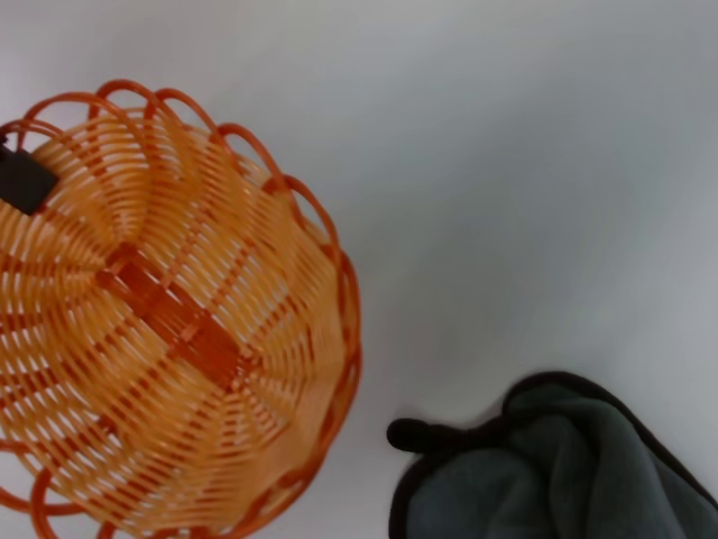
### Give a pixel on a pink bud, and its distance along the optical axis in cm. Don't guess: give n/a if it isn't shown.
n/a

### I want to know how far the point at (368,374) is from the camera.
The z-distance from the camera to the point at (368,374) is 31.9 cm.

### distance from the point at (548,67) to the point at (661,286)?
The point at (548,67) and the point at (661,286) are 11.2 cm apart.

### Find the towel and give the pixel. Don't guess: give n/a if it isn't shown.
(561,472)

